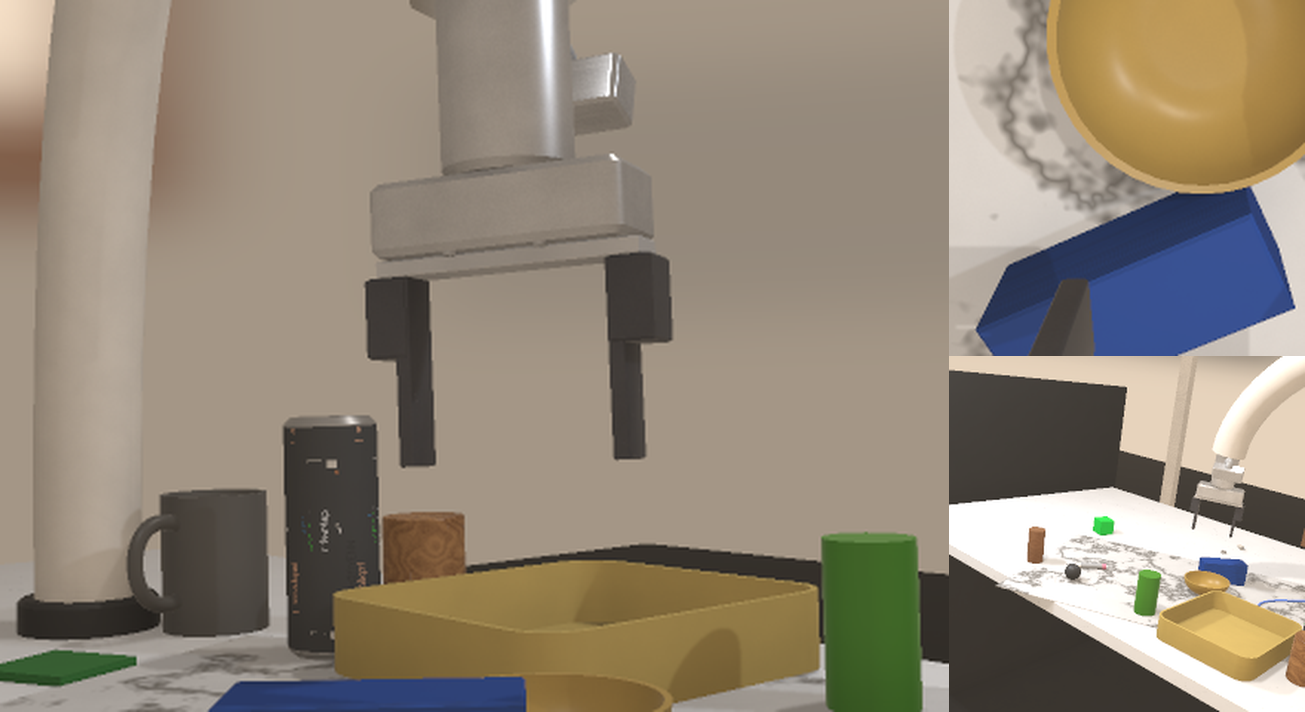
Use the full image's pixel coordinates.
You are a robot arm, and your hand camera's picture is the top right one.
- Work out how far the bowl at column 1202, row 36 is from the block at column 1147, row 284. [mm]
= 87
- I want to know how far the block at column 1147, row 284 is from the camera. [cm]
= 22.9
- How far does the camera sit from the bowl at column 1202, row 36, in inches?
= 9.7
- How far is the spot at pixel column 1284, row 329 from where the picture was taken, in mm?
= 288
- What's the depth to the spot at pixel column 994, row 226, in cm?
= 28.1
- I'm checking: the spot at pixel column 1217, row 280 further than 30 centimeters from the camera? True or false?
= False.
